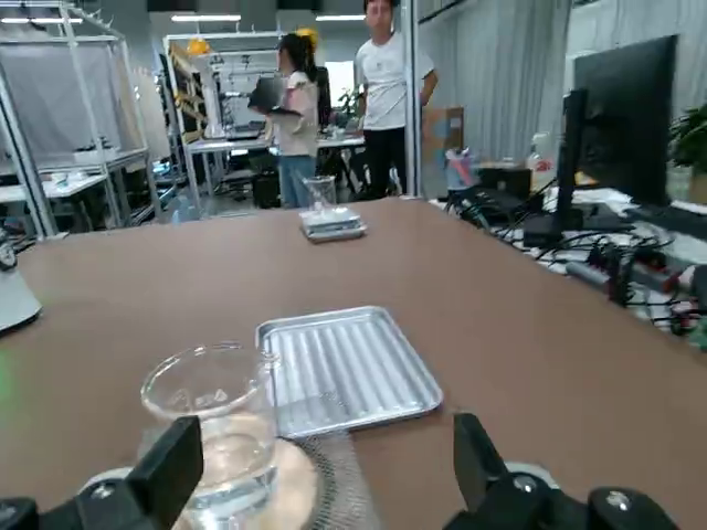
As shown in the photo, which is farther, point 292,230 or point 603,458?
point 292,230

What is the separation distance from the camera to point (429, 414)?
45.5 cm

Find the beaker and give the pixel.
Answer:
(215, 424)

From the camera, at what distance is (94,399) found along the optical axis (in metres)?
0.515

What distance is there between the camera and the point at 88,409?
49.7cm

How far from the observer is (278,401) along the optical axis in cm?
47.9

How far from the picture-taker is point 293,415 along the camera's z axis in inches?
17.83

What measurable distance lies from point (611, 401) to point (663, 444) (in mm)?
64

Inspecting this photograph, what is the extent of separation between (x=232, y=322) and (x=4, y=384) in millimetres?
297

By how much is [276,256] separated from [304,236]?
15.9 centimetres

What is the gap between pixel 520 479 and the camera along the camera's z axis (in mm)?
96

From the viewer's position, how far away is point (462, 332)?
0.613 metres

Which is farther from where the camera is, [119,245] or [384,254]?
[119,245]

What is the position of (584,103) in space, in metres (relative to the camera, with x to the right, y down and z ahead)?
(0.567, -0.404, 1.047)

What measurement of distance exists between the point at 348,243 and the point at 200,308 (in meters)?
0.413

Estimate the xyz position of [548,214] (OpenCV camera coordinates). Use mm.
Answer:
(507, -137, 1116)

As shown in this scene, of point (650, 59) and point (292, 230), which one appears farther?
point (292, 230)

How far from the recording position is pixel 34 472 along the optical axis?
0.411 meters
